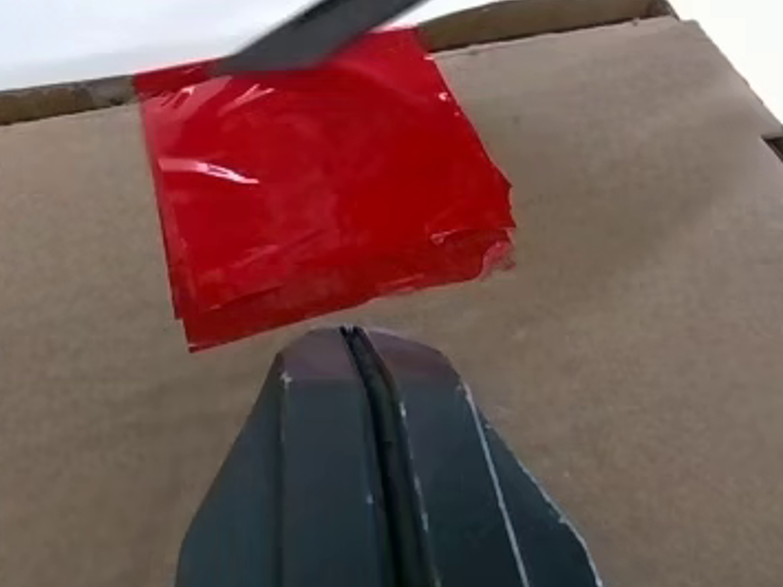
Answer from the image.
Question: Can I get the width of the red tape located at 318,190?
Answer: 4.7 cm

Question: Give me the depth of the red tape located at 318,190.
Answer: 12.2 cm

